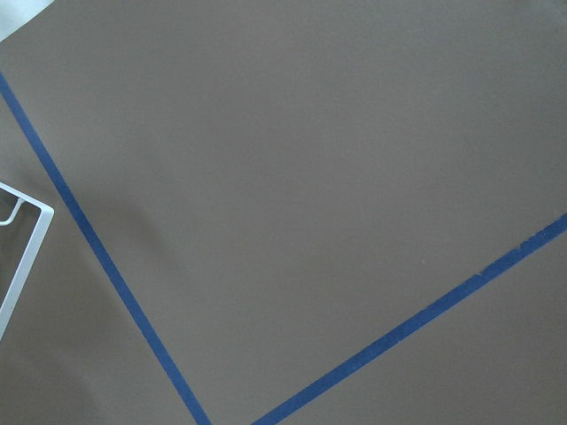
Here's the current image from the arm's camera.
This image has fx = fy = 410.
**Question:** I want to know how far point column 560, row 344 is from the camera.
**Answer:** 285 millimeters

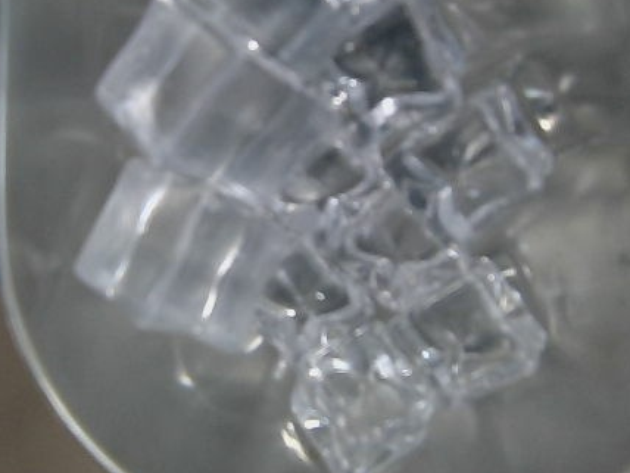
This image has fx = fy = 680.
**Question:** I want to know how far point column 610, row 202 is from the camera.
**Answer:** 187 millimeters

